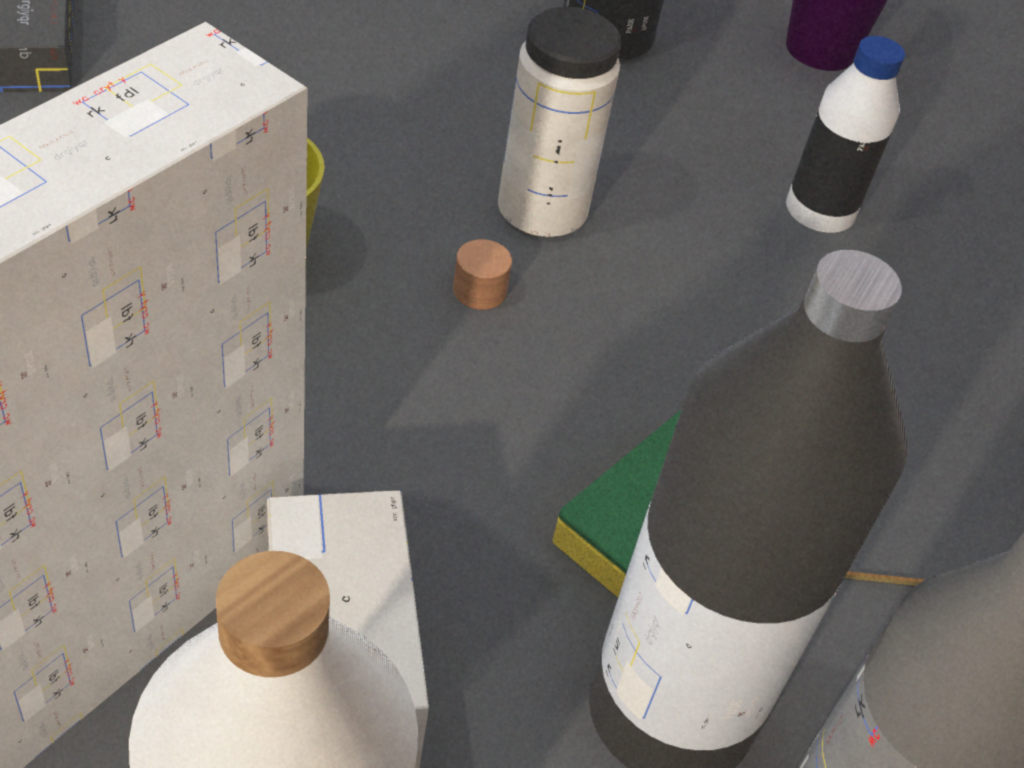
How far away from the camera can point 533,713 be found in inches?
27.31

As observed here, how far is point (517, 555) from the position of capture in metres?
0.756

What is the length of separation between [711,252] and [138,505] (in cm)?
48.1

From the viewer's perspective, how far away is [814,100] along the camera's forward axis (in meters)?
1.072

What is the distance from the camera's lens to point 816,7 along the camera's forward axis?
105.9 centimetres

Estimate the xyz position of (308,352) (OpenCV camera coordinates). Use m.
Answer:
(-0.125, -0.019, 0.835)

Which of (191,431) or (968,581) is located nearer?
(968,581)

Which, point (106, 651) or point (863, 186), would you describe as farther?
point (863, 186)

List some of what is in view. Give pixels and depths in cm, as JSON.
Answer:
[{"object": "jar", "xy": [558, 120], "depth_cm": 84.9}]

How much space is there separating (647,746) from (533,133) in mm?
395

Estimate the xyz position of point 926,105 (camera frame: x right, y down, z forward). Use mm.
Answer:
(331, -222, 1086)

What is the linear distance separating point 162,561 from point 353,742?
27.4 centimetres

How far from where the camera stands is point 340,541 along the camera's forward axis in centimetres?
66.2

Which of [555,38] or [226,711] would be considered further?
[555,38]

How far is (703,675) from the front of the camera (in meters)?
0.597

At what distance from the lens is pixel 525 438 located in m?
0.811

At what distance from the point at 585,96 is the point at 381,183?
7.02 inches

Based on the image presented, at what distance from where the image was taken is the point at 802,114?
105.8cm
